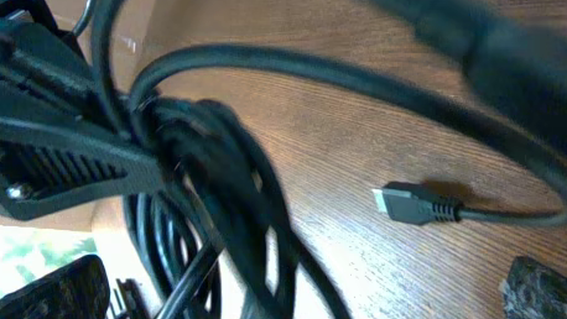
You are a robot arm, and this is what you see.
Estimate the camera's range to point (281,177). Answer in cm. Somewhere near 32.5 centimeters.
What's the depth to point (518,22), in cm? Somewhere near 18.1 centimeters.
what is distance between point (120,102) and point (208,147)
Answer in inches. About 1.3 inches apart.
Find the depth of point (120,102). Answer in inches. 5.3 inches or so.
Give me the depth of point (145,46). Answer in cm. Roughly 83.1 centimeters from the viewpoint.
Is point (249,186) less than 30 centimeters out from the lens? Yes
